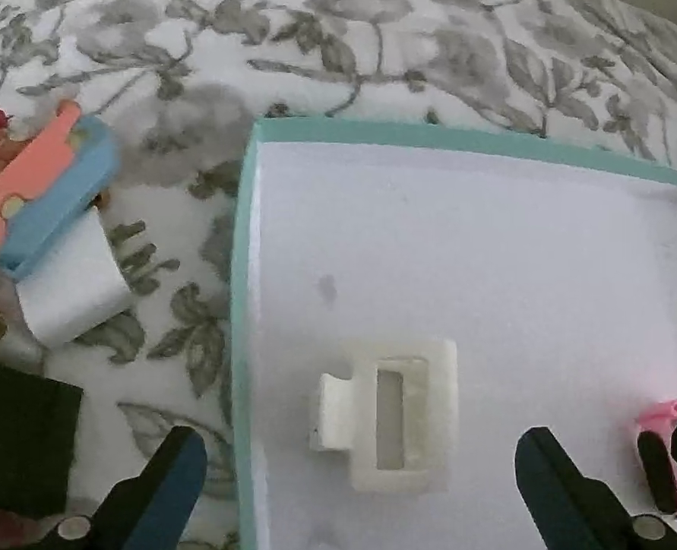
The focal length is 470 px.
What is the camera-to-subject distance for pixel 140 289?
0.18 metres

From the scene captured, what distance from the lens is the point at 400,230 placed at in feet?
0.67

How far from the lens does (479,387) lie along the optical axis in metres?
0.18

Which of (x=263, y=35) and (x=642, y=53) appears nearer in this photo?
(x=263, y=35)

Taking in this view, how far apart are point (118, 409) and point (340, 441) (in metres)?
0.09

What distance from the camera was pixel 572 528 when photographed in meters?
0.07

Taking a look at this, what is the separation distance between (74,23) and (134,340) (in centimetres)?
22.5

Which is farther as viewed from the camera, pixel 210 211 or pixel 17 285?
pixel 210 211

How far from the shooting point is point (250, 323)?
176 millimetres

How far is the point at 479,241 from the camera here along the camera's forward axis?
0.677ft

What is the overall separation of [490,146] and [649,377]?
0.457ft

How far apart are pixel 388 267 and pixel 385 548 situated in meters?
0.11

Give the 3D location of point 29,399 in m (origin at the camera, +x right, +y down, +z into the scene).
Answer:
(-0.106, 0.040, 0.130)

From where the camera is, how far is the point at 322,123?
18.7 centimetres

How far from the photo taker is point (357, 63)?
0.788 ft

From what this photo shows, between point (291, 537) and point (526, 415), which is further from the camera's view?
point (526, 415)

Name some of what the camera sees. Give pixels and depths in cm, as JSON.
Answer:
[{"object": "flowered bedspread", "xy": [284, 16], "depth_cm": 25.4}, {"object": "black box", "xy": [18, 445], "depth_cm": 12.4}, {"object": "teal-rimmed tray", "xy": [242, 320], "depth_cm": 15.2}, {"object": "white block", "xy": [75, 286], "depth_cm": 15.0}]

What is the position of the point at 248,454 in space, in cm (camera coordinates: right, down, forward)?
(-2.9, 5.6, 13.6)
